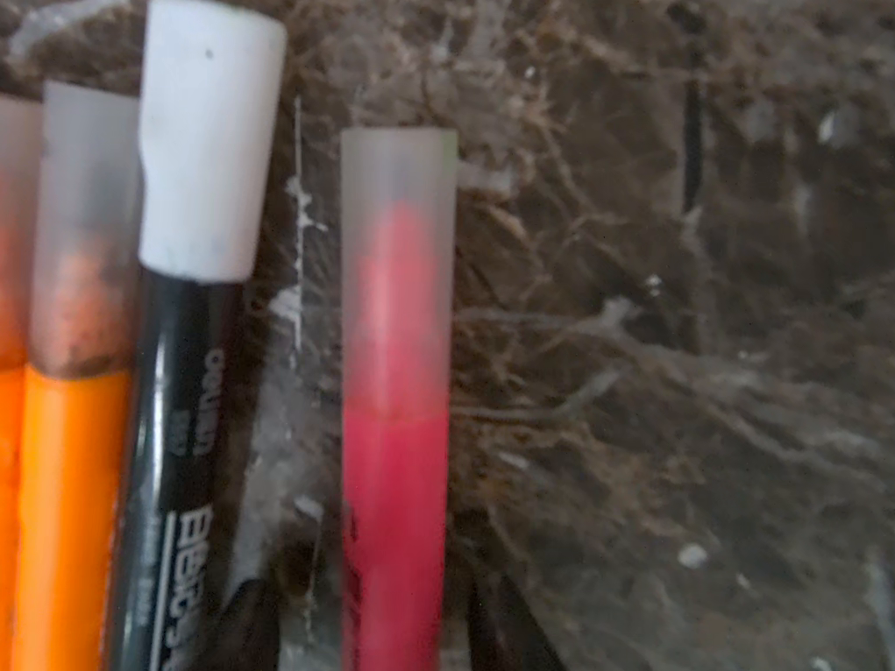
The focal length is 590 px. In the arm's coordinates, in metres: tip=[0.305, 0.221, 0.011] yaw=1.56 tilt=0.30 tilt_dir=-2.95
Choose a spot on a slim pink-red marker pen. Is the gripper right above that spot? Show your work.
Slim pink-red marker pen: pixel (394, 480)
Going straight down, the gripper lands at: (375, 610)
Offset right in the image ≈ 0.003 m
Offset up in the image ≈ 0.028 m
Image right, in the arm's axes = (cos(yaw), sin(yaw)) = (cos(1.56), sin(1.56)) = (0.011, 1.000)
Image up, in the arm's axes = (-sin(yaw), cos(yaw)) = (-1.000, 0.011)
Move = offset right * image right + offset up * image up = 0.003 * (0.011, 1.000) + 0.028 * (-1.000, 0.011) = (-0.028, 0.003) m
Goal = tip + move = (0.305, 0.221) + (-0.028, 0.003) = (0.277, 0.224) m
Length of the move = sqrt((-0.028)^2 + 0.003^2) = 0.028 m
Lined up (within 0.02 m)? 0.028 >= 0.02, so no
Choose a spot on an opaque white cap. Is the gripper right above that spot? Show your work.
Opaque white cap: pixel (213, 144)
Going straight down, the gripper lands at: (375, 610)
Offset right in the image ≈ -0.020 m
Offset up in the image ≈ 0.069 m
Image right, in the arm's axes = (cos(yaw), sin(yaw)) = (cos(1.56), sin(1.56)) = (0.011, 1.000)
Image up, in the arm's axes = (-sin(yaw), cos(yaw)) = (-1.000, 0.011)
Move = offset right * image right + offset up * image up = -0.020 * (0.011, 1.000) + 0.069 * (-1.000, 0.011) = (-0.069, -0.019) m
Goal = tip + move = (0.305, 0.221) + (-0.069, -0.019) = (0.236, 0.202) m
Length of the move = sqrt((-0.069)^2 + (-0.019)^2) = 0.072 m
Lined up (within 0.02 m)? 0.072 >= 0.02, so no
